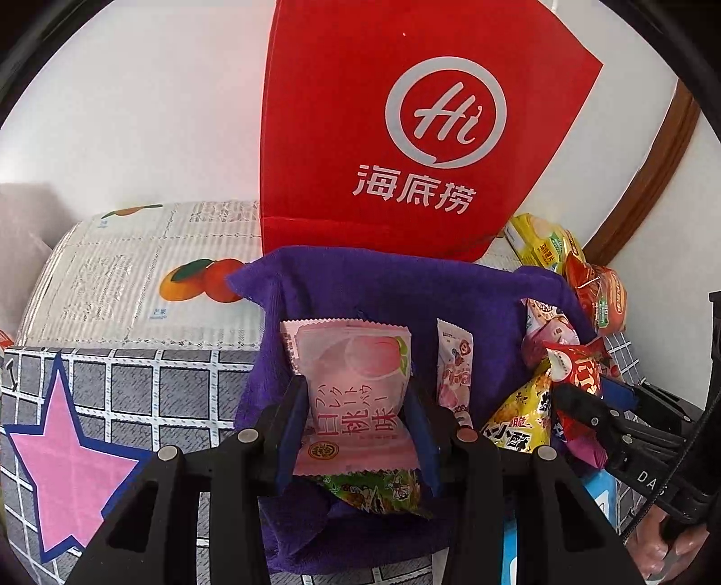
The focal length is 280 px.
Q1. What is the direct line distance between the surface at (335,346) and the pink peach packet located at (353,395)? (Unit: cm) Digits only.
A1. 2.3

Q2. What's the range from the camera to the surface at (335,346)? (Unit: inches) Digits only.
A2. 4.7

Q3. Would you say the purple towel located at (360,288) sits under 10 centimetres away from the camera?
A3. no

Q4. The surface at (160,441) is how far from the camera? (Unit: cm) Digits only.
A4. 12.7

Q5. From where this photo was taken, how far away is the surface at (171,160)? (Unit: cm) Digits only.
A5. 21.0

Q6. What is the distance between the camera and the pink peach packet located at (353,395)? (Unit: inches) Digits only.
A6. 4.4

